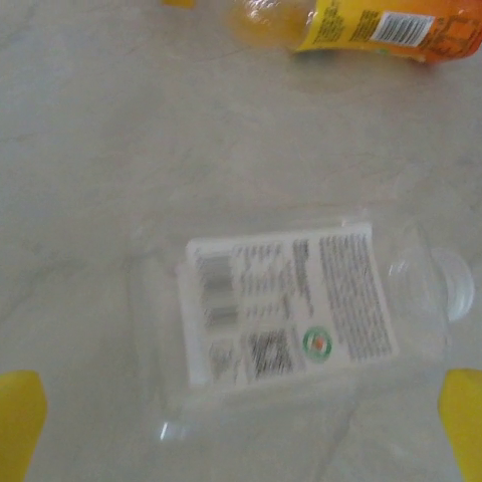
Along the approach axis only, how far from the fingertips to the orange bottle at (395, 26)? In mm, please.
193 millimetres
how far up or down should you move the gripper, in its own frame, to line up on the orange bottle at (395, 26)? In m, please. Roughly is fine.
0.09 metres up
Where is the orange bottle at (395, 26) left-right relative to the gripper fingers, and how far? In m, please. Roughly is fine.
0.09 metres right
